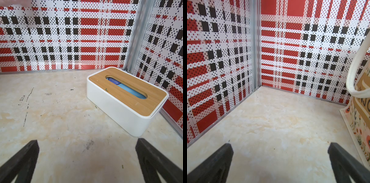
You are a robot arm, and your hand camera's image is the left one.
the white box at column 113, row 110, width
Use inches. Tell me briefly.
7.1 inches or so.
Give me the depth of the white box at column 113, row 110. Use inches. Tell me briefly.
Close to 9.4 inches.
